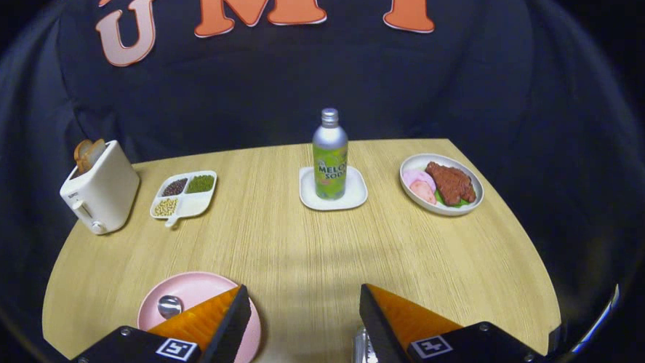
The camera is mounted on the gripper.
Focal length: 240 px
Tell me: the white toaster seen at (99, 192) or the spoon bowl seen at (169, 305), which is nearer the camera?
The spoon bowl
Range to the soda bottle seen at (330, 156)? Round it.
40 cm
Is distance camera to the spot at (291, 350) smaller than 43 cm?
Yes
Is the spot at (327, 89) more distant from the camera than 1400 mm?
No
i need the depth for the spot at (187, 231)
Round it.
42 cm
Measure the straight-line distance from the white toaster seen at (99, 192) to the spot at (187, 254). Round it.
25 cm
